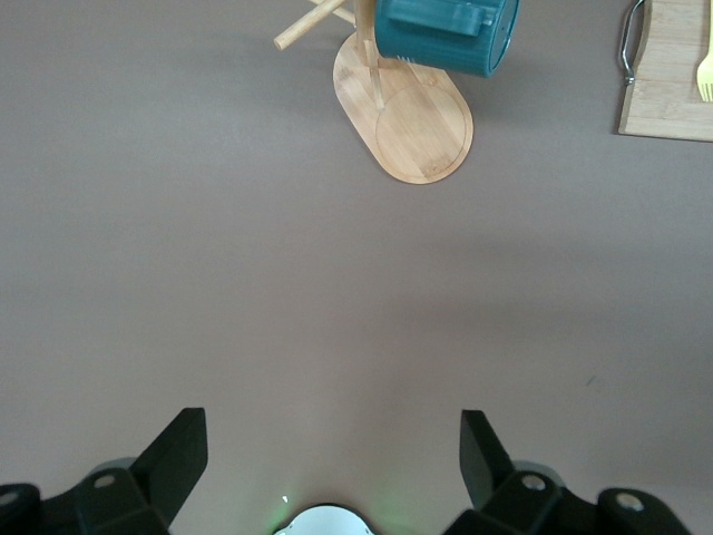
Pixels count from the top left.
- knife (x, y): No knife in this image
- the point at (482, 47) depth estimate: 331 millimeters
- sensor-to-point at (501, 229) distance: 609 millimeters
